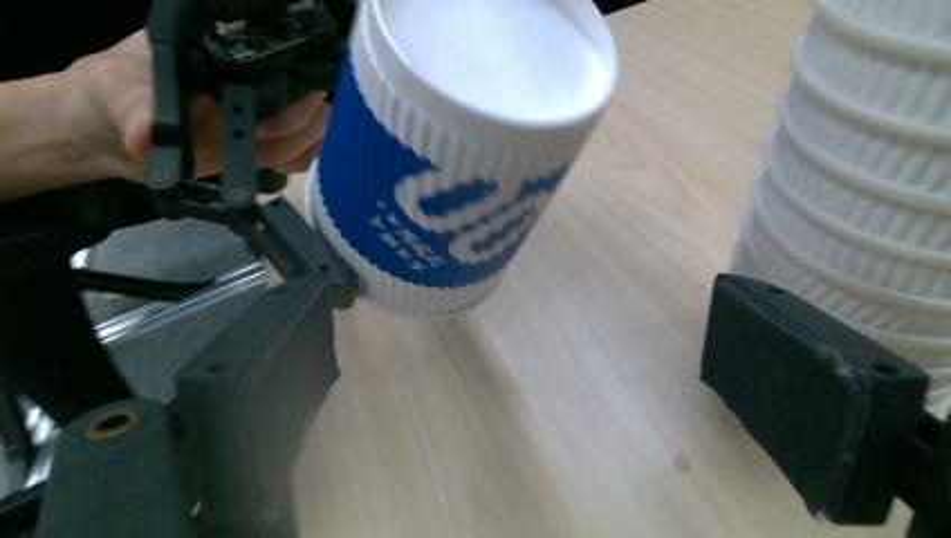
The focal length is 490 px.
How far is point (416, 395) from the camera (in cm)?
23.0
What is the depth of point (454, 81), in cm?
9.8
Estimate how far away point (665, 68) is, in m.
0.403
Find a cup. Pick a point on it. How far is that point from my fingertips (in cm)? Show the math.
Where the fingertips would meet: pixel (513, 296), depth ≈ 11.2 cm
Cup: pixel (474, 93), depth ≈ 9.8 cm
Ahead = object depth − fingertip depth = 9.8 − 11.2 = -1.4 cm
Right of the fingertips ≈ -0.9 cm
Down from the fingertips ≈ -4.2 cm
Total distance = √(ahead² + right² + down²) = √((-1.4)² + (-0.9)² + (-4.2)²) = 4.5 cm
